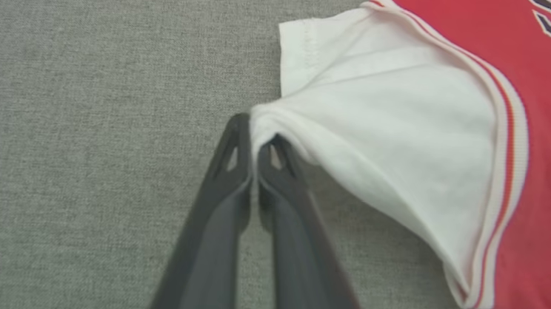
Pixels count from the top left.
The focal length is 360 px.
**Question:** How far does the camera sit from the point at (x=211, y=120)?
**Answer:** 6.5 inches

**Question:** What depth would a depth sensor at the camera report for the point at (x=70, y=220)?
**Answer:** 5.7 inches

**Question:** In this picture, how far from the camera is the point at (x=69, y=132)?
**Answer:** 6.1 inches

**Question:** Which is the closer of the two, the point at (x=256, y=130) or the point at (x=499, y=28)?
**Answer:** the point at (x=256, y=130)

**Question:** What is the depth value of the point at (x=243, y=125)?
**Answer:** 3.7 inches

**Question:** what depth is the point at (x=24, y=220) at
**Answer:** 5.6 inches

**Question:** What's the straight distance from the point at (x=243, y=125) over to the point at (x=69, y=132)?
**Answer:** 4.0 inches

